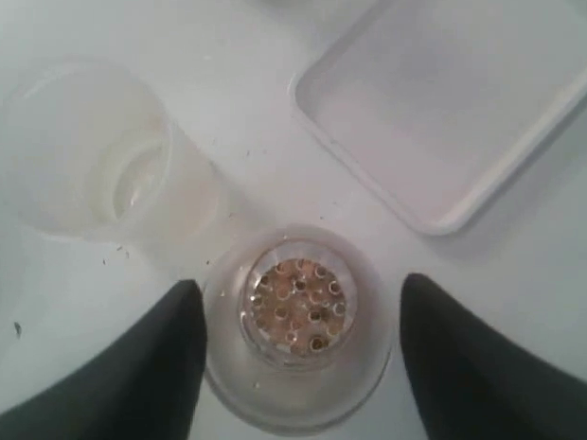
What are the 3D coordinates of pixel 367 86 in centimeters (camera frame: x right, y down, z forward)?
(6.3, -11.3, 39.2)

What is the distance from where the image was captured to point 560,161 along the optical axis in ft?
1.227

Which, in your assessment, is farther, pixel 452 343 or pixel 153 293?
pixel 153 293

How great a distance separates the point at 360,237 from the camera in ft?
1.225

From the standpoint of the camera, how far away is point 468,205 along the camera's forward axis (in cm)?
37.0

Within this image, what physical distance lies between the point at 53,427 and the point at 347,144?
13.53 inches

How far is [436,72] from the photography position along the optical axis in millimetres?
391

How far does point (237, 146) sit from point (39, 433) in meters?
0.342

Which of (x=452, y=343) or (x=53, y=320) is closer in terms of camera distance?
(x=452, y=343)

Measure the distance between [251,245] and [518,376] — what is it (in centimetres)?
31.1

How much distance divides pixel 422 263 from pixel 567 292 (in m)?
0.107

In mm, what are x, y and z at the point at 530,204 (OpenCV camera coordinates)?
(186, -12, 370)

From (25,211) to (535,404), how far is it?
267mm

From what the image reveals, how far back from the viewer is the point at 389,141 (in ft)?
1.258

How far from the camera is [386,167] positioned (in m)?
0.380

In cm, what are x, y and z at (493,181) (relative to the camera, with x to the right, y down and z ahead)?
(15.8, -3.1, 37.2)

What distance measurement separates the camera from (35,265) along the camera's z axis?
38.3 cm

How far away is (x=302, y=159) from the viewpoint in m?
0.386

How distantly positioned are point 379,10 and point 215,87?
0.516ft

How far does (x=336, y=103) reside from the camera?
0.391 metres

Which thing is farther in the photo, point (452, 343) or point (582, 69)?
point (582, 69)
